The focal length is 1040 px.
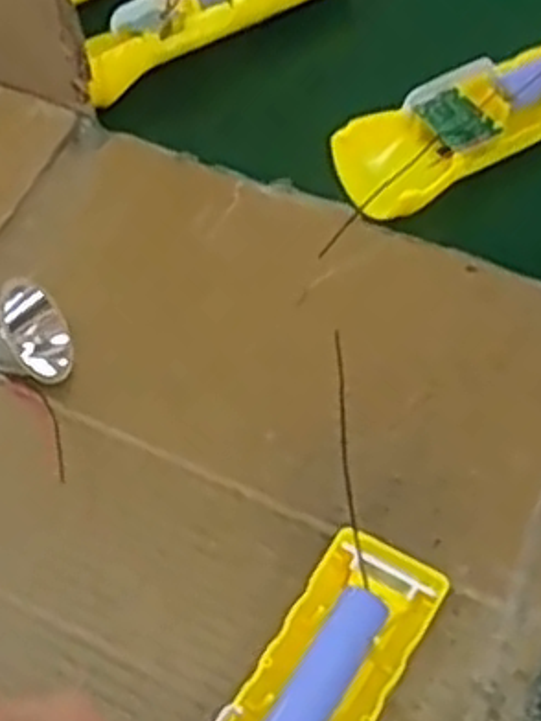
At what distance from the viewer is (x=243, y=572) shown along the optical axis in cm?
37.4

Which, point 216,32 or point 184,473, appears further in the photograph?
point 216,32

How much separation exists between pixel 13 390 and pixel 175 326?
0.233ft

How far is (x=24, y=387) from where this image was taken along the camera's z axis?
0.412 meters

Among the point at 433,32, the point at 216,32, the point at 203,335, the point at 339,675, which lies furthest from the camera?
the point at 433,32

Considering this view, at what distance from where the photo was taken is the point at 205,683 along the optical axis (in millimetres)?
354

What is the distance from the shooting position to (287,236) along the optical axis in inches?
17.55

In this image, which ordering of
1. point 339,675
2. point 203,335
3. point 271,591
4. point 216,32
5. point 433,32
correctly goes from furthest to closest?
point 433,32 > point 216,32 > point 203,335 > point 271,591 > point 339,675

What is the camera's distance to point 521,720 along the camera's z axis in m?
0.349

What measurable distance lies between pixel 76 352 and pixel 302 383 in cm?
9.3

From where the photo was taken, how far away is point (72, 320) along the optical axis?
1.409 ft

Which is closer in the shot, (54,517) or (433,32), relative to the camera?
(54,517)

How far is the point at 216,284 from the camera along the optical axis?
1.434 feet

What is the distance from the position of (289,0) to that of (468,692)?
12.83 inches

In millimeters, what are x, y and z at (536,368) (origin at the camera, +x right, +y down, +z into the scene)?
(101, 4, 408)

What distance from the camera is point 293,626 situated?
34.6 centimetres

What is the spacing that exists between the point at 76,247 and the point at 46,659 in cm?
17.6

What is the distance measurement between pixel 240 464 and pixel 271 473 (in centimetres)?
1.3

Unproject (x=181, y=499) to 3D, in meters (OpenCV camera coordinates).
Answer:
(-0.034, 0.053, 0.391)

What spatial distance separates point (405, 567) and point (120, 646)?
0.341 ft

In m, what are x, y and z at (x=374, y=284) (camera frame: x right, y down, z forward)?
(0.042, -0.031, 0.431)

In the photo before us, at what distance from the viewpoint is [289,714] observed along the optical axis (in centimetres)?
32.5
